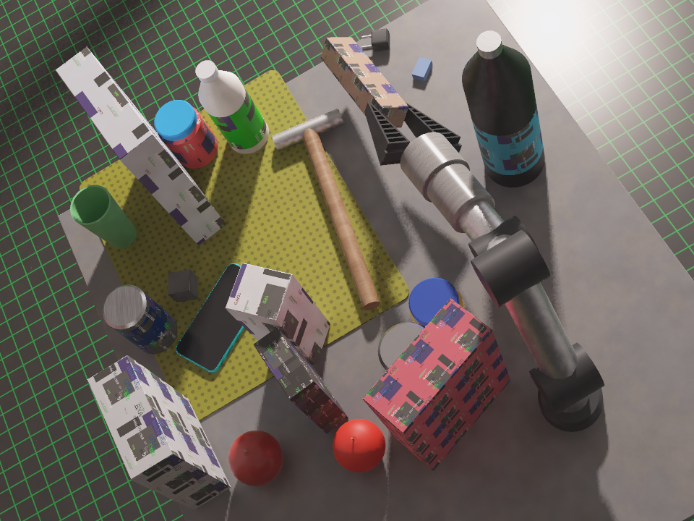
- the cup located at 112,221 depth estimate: 5 ft.
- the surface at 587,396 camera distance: 5 ft.
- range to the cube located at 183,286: 5 ft.
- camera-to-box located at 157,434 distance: 4 ft.
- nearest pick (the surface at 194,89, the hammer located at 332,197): The hammer located at 332,197.
